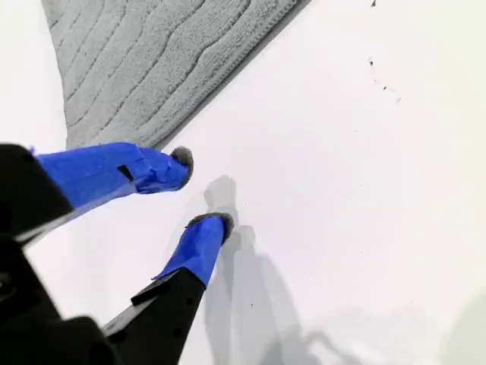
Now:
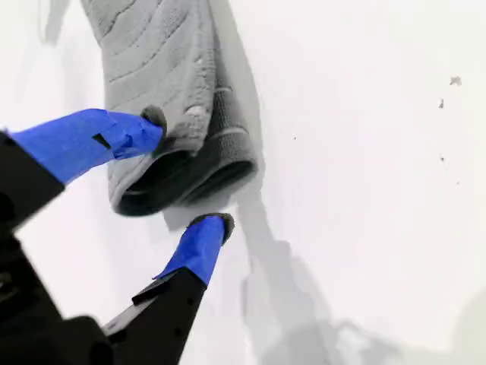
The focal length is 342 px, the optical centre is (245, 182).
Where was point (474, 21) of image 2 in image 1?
out of view
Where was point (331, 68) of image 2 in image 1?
out of view
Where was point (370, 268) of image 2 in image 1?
[287, 181]
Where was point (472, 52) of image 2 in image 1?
out of view
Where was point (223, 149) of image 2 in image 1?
moved
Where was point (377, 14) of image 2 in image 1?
out of view
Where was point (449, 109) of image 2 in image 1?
out of view
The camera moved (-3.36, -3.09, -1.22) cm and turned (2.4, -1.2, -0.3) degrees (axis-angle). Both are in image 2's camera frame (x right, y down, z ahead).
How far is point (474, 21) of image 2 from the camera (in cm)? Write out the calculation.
Match in image 1: out of view, so can't triangulate
Estimated depth ≈ 12.6 cm
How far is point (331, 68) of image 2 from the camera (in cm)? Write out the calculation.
Match in image 1: out of view, so can't triangulate
Estimated depth ≈ 16.0 cm
